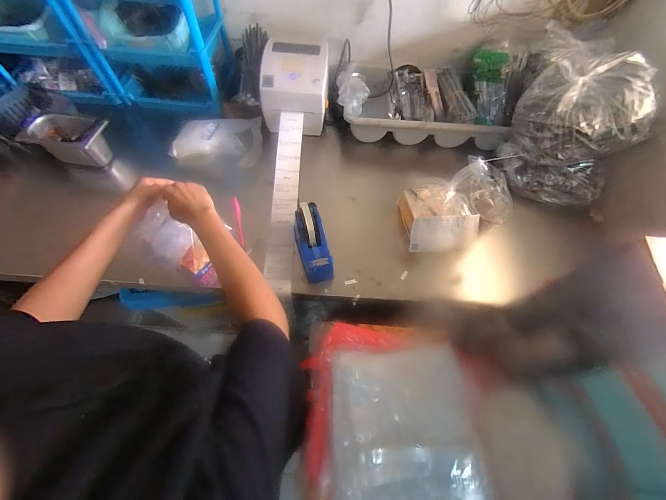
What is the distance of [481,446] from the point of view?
48.0 cm

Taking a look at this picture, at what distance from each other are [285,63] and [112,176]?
582 millimetres

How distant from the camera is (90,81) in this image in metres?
0.90

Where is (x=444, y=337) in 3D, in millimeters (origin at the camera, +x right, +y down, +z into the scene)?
(225, 178, 586)

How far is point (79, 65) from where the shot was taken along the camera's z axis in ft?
2.75

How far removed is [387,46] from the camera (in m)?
0.90

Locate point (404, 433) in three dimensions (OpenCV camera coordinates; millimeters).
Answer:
(125, 321, 506)

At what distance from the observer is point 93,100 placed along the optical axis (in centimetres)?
88.7

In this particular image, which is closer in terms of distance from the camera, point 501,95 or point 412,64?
point 501,95

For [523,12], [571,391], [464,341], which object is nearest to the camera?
[571,391]

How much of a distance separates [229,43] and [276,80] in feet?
1.02

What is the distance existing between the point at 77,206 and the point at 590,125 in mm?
1303

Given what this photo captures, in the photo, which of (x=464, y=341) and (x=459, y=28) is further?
(x=459, y=28)

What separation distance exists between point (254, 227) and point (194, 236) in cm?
14.9

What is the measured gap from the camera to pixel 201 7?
82.0 centimetres

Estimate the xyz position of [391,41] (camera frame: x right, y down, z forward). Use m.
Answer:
(0.181, -0.641, 0.889)

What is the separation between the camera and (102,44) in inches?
29.09

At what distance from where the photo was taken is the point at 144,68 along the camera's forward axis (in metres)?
0.89

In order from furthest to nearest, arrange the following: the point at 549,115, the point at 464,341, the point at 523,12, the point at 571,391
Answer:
the point at 523,12, the point at 549,115, the point at 464,341, the point at 571,391

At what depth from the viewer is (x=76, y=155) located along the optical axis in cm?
74.2

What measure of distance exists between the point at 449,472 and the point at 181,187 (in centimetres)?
64.9

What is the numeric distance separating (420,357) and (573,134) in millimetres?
606

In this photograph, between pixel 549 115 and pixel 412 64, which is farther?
pixel 412 64
